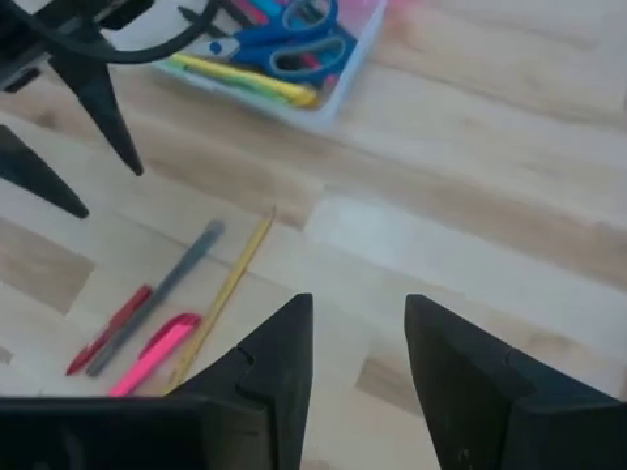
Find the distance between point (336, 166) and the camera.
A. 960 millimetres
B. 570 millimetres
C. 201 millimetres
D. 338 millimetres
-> D. 338 millimetres
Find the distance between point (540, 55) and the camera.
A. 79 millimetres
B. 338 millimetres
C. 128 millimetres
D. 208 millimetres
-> B. 338 millimetres
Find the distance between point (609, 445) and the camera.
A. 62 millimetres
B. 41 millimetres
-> B. 41 millimetres
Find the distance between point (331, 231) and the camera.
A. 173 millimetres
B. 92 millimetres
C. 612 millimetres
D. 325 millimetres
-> D. 325 millimetres
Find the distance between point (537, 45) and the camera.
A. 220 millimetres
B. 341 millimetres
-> B. 341 millimetres
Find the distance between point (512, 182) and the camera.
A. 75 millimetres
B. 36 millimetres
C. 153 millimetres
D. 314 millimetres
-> D. 314 millimetres
